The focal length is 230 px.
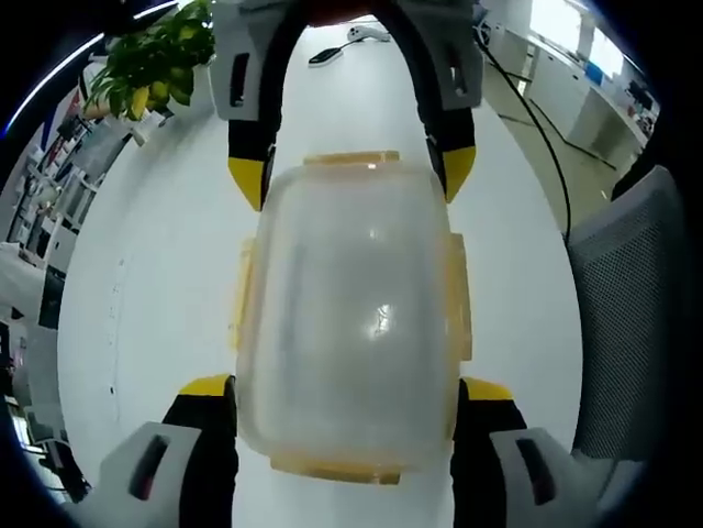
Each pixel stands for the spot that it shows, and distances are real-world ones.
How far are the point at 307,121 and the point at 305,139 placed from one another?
0.147 feet

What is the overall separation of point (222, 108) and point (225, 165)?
23.5 cm

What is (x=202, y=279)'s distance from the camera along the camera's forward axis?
8.16 inches

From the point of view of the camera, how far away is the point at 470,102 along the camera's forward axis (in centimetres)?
7.4

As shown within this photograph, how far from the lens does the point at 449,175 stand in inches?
4.32

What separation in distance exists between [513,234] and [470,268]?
0.07 metres

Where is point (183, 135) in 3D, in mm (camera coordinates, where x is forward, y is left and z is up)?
(346, 360, 296)

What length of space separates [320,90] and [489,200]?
1.062 ft

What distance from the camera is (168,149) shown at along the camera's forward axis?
1.120 ft

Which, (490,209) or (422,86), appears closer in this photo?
(422,86)

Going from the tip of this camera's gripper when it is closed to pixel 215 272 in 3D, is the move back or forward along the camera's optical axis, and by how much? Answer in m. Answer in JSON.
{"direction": "forward", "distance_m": 0.083}

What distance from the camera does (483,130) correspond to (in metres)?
0.23

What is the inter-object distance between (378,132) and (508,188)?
6.47 inches

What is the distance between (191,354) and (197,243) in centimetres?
12.4

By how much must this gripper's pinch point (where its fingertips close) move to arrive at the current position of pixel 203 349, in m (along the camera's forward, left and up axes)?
(0.058, 0.136, -0.023)

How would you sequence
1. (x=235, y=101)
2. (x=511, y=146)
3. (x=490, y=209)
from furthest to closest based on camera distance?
(x=511, y=146), (x=490, y=209), (x=235, y=101)

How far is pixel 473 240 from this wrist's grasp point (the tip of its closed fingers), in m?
0.15

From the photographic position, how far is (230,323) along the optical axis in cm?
18.6

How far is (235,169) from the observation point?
10.4 cm

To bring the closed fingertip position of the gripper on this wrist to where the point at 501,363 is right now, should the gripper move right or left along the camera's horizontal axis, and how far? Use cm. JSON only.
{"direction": "right", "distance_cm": 12.4}

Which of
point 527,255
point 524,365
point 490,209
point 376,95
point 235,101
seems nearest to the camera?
point 235,101

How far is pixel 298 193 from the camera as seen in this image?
0.17 m

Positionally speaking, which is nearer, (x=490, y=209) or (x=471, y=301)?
(x=471, y=301)

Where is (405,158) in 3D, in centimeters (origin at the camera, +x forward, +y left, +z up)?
(22.4, -6.1, 12.1)

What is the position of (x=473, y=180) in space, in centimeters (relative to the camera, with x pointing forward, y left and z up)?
(20.5, -13.1, 9.5)

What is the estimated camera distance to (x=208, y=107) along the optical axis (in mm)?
343

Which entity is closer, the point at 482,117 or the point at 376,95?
the point at 482,117
